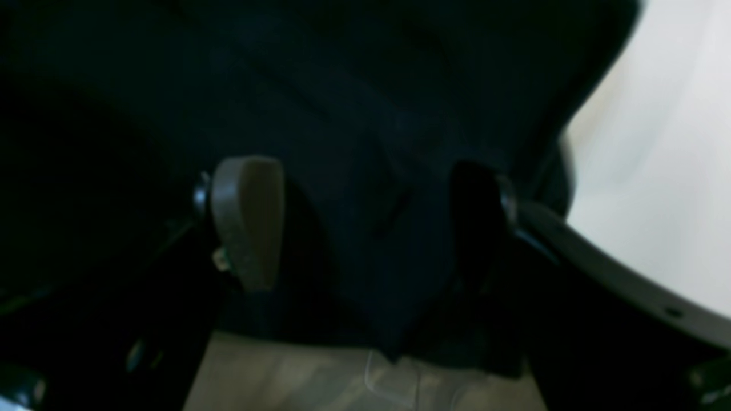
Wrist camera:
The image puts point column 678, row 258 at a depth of 7.9 in.
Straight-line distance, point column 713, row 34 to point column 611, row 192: 4.7 in.
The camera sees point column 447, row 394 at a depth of 42.8 in.
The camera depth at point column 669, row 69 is 7.2 in.
